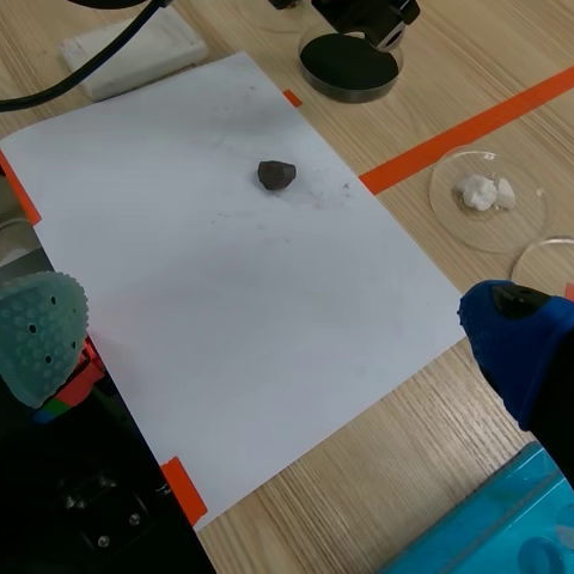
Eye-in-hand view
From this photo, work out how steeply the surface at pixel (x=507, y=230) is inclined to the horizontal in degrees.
1°
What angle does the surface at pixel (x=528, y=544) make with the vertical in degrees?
84°
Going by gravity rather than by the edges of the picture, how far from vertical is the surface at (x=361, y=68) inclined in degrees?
87°
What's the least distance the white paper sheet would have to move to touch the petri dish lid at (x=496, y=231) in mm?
31 mm
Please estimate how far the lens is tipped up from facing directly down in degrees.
25°
